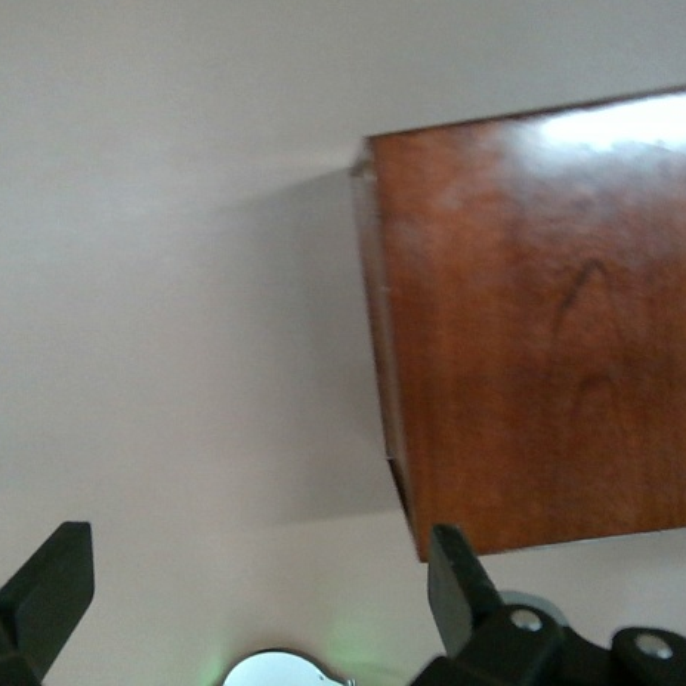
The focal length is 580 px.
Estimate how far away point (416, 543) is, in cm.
47.7
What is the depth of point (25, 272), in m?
0.66
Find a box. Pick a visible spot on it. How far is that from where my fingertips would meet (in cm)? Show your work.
Where the fingertips would meet: at (260, 554), depth ≈ 16.4 cm
Box: at (558, 315), depth ≈ 43.4 cm
Ahead = object depth - fingertip depth = 43.4 - 16.4 = 27.0 cm
Right of the fingertips ≈ 21.0 cm
Down from the fingertips ≈ -7.9 cm
Distance = sqrt(ahead^2 + right^2 + down^2) = sqrt(27.0^2 + 21.0^2 + (-7.9)^2) = 35.1 cm
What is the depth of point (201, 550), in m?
0.72
